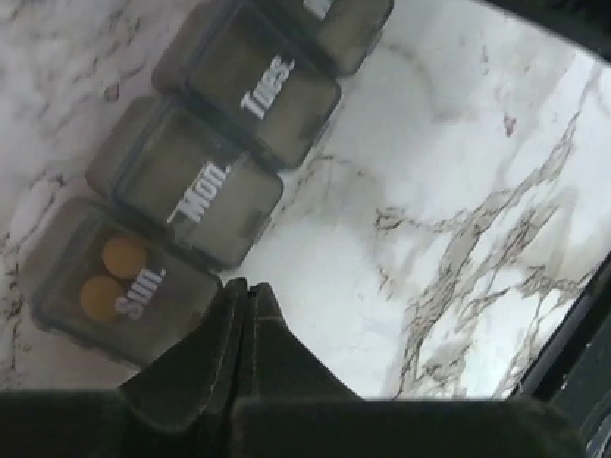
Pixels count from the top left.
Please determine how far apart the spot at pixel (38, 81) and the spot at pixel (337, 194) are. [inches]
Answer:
3.7
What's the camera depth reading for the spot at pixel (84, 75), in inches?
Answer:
5.1
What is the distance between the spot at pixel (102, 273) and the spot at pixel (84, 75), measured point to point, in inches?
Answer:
1.9
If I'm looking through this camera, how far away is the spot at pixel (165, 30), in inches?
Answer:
5.5
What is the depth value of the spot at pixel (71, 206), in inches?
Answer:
4.9
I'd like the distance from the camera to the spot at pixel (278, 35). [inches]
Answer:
5.2
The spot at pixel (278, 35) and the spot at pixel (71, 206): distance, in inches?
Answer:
2.4
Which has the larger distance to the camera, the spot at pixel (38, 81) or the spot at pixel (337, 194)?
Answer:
spot at pixel (337, 194)
